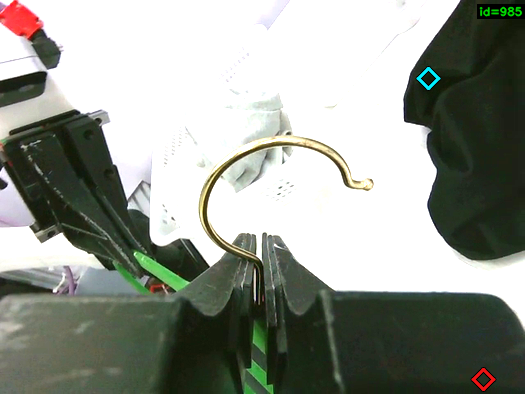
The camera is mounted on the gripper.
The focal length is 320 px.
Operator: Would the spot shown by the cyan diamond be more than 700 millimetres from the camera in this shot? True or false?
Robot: False
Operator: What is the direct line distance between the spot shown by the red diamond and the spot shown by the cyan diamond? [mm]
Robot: 357 millimetres
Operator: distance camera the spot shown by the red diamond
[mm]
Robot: 29 millimetres
